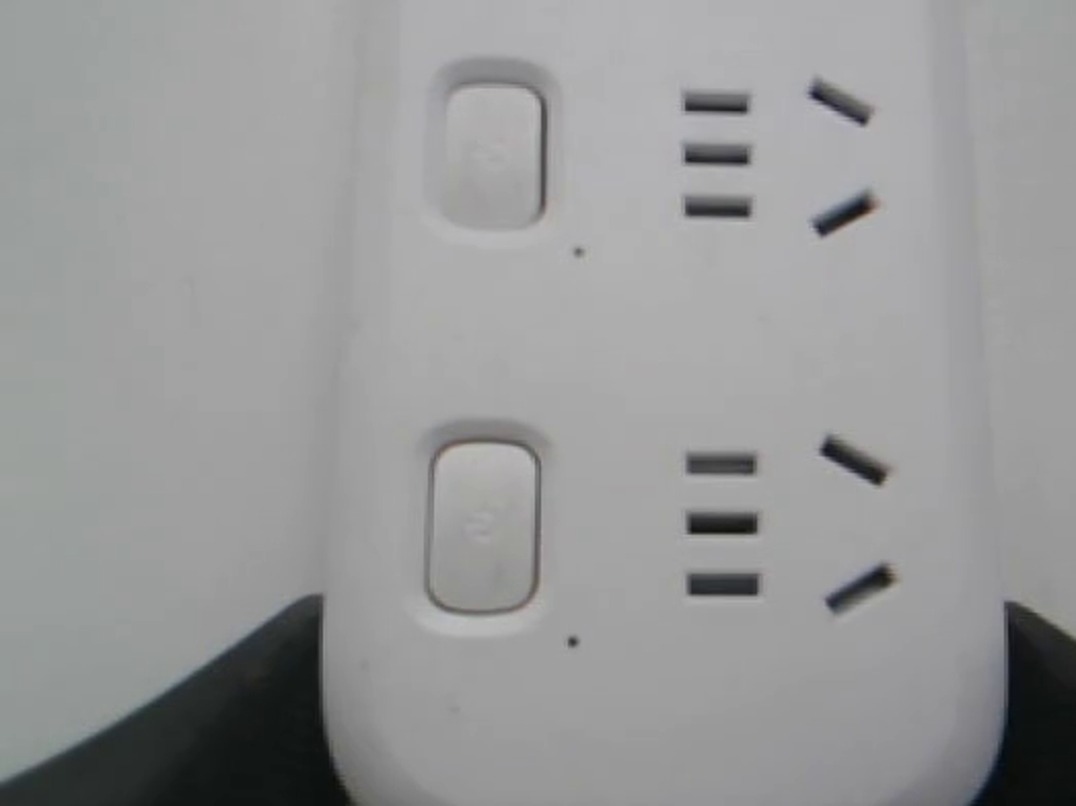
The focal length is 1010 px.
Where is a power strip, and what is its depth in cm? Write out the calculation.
Location: (665, 597)
Endpoints: (340, 426), (984, 426)
Span in the image = 984 - 340 = 644 px
Real span ≈ 6.4 cm
Depth = focal length * real span / span in the image = 1010 * 6.4 / 644 = 10.0 cm
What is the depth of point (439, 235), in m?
0.101
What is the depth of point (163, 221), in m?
0.133
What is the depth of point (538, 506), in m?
0.096
